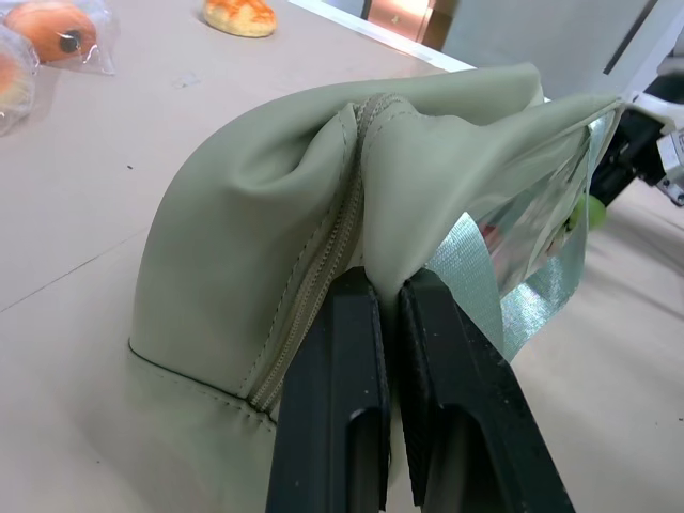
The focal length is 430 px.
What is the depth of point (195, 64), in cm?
45.4
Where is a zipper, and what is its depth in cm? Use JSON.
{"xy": [328, 264], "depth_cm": 10.3}
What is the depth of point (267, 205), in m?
0.10
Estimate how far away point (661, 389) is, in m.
0.28
